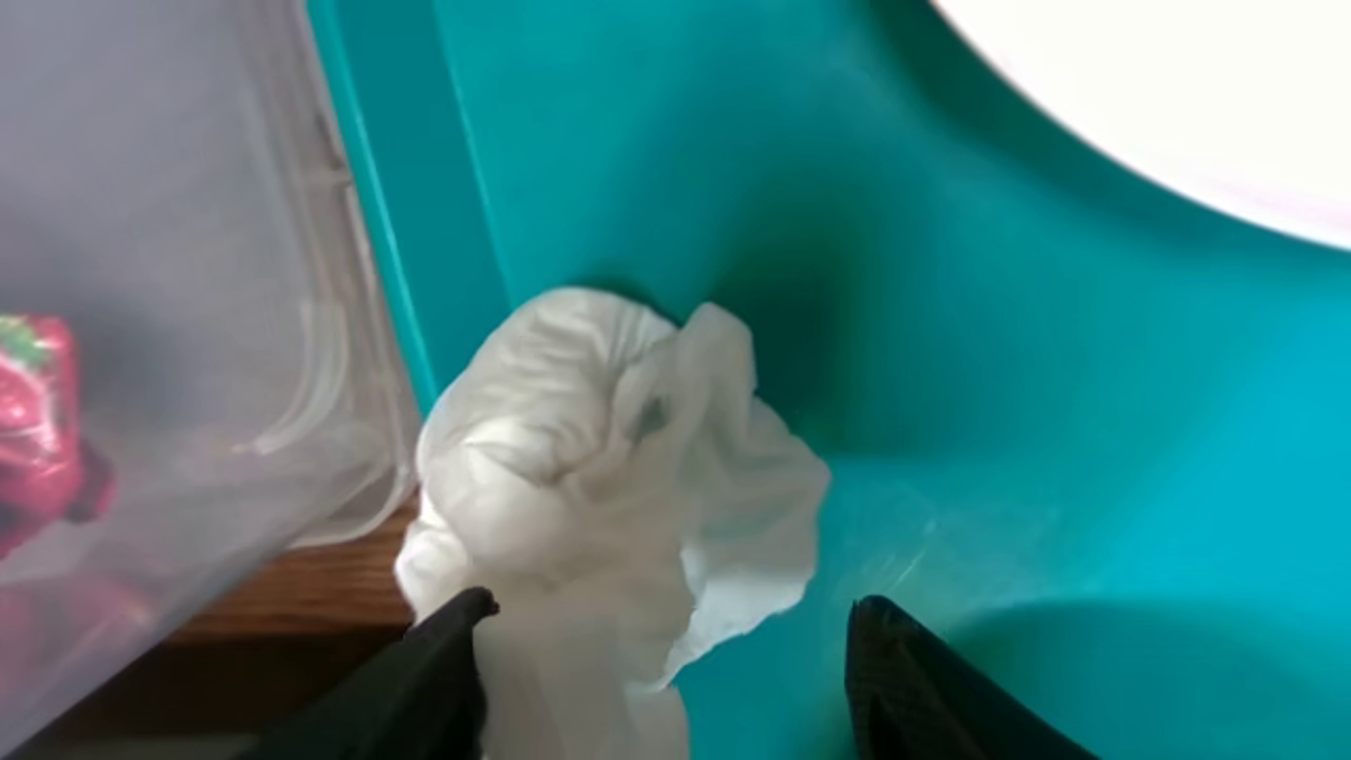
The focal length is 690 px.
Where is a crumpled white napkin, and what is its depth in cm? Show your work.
Position in the image: (615, 486)
Edge pixels: (423, 501), (812, 568)
Span in pixels = √((812 - 423)² + (568 - 501)²) = 395 px
Physical span ≈ 6.1 cm
Distance = focal length × physical span / span in pixels = 690 × 6.1 / 395 = 10.7 cm
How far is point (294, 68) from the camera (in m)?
0.12
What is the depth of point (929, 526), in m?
0.12
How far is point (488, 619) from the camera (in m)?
0.09
